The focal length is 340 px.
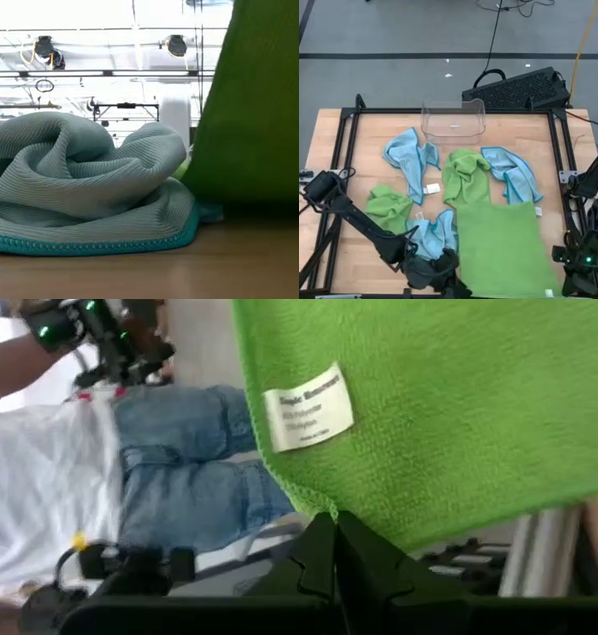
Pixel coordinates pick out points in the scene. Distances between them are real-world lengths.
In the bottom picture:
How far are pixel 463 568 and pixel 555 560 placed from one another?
6.51 inches

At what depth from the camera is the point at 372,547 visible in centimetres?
7.8

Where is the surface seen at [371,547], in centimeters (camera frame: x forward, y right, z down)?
(7.8, 1.6, 1.9)

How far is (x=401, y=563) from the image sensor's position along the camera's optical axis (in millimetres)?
70

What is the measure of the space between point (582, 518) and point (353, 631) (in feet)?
0.60

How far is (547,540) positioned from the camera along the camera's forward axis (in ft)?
0.59

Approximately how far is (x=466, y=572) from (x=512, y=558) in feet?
0.53

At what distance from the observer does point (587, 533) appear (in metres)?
0.19

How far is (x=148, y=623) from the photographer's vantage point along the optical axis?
1.38 inches

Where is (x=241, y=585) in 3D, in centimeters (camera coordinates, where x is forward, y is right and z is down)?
(143.4, -24.3, 49.8)

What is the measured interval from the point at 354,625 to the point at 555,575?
16.5 cm

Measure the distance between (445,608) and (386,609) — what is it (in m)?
0.02

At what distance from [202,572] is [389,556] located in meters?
1.42

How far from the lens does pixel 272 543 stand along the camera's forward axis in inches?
58.34

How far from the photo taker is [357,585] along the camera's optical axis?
76 millimetres

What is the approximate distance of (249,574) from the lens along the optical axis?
4.756ft

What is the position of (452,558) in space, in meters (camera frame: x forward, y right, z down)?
(0.372, 0.168, 0.101)

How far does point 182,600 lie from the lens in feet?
0.11
